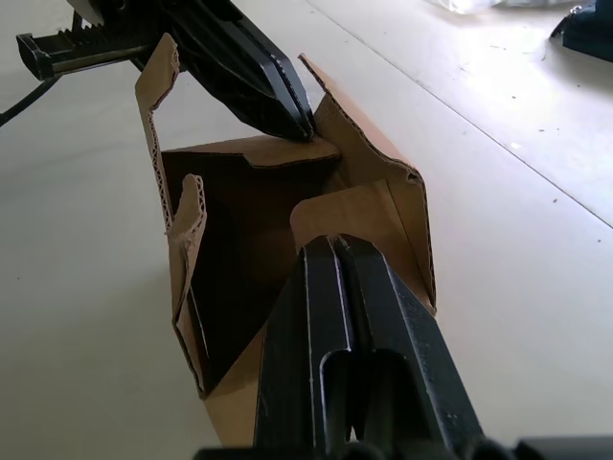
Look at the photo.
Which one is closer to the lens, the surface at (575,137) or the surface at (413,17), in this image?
the surface at (575,137)
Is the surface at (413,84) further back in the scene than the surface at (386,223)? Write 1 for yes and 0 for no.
1
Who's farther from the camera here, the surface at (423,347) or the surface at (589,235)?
The surface at (589,235) is the farther one.
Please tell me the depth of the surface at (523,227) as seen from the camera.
Looks like 7.9 inches.
